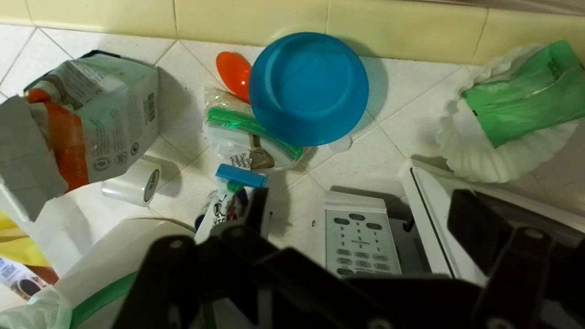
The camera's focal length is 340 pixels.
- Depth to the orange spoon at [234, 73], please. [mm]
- 364 mm
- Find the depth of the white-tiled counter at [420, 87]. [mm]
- 369 mm
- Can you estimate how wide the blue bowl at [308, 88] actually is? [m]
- 0.12 m
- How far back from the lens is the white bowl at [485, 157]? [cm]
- 39 cm
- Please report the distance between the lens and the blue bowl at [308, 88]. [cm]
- 38 cm
